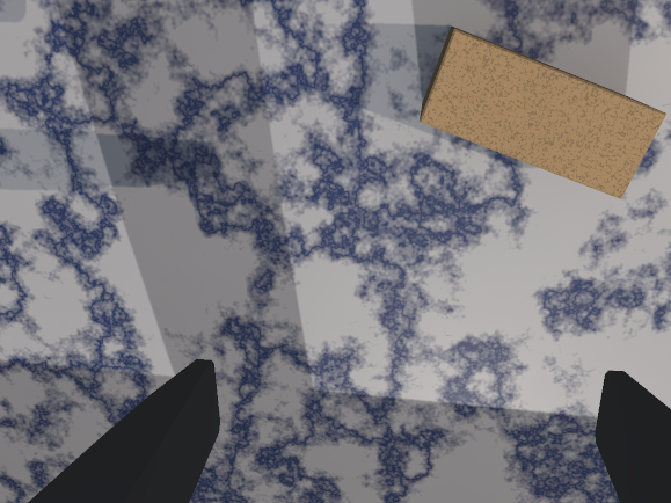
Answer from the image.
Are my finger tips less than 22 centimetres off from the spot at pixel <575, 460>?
no

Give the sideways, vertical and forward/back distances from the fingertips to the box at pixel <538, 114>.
right 5 centimetres, up 3 centimetres, forward 15 centimetres

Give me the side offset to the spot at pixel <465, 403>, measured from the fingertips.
right 3 centimetres

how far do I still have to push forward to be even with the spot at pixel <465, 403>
21 centimetres

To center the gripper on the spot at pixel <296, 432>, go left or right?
left

